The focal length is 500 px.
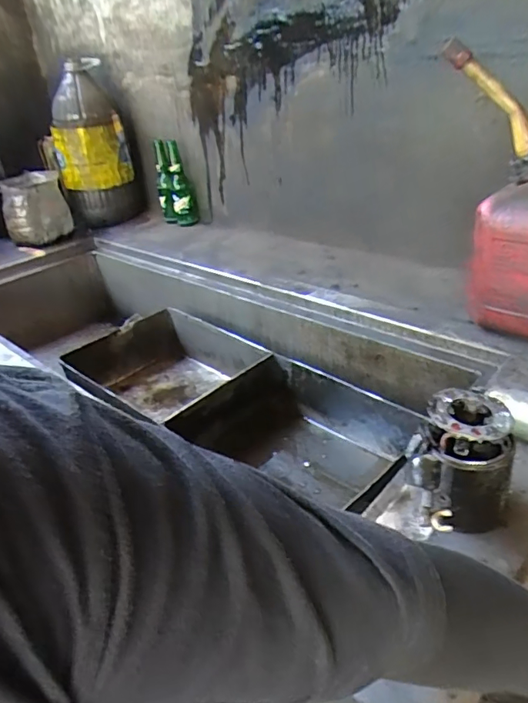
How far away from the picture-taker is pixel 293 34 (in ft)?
3.453

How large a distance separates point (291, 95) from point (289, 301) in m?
0.455

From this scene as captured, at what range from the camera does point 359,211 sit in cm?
126.2

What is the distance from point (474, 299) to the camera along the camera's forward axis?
754mm

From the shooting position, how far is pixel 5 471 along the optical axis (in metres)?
0.144

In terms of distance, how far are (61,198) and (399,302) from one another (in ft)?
3.572

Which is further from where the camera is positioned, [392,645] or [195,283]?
[195,283]

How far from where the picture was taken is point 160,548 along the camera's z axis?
17.9cm

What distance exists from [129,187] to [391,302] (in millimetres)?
993

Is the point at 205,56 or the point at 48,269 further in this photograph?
the point at 48,269

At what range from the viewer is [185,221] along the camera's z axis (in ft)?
4.879

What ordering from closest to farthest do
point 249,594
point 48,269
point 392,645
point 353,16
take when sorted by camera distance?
1. point 249,594
2. point 392,645
3. point 353,16
4. point 48,269

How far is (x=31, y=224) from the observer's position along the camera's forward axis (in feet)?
4.602

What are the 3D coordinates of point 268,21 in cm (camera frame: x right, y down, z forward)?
(0.9, -67.0, 101.9)

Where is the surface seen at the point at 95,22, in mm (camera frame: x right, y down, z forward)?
(-529, -1031, 1571)

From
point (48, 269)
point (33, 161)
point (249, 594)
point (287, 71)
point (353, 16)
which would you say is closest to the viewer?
point (249, 594)

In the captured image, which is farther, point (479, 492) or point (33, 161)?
point (33, 161)

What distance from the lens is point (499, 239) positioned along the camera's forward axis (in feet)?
2.211

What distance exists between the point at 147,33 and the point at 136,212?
493 millimetres

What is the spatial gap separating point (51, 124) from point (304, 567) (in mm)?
1680

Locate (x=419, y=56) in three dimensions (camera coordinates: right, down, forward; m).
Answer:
(0.259, -0.493, 0.838)

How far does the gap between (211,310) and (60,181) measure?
751mm

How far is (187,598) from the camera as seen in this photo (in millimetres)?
180
